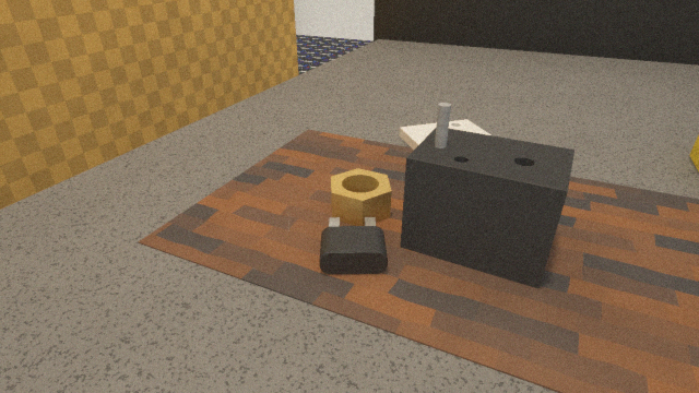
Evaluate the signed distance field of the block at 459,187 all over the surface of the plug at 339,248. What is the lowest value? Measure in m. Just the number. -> 0.01
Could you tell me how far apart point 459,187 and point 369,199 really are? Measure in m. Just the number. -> 0.06
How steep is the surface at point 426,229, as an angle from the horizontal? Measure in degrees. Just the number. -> 90
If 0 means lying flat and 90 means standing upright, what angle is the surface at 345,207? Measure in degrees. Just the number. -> 90
